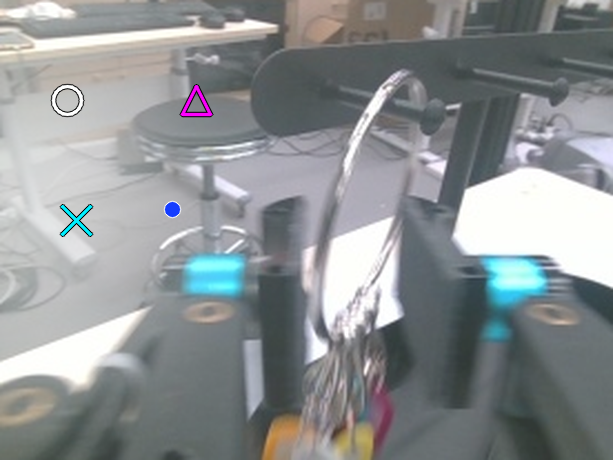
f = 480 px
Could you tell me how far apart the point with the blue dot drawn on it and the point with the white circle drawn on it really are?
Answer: 0.48 meters
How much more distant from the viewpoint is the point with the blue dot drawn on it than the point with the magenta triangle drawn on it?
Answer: 0.59 meters
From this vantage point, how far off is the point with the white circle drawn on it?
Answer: 1.53 meters
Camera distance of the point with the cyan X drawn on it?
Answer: 1.65 meters
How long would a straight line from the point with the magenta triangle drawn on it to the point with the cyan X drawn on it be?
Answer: 0.77 meters
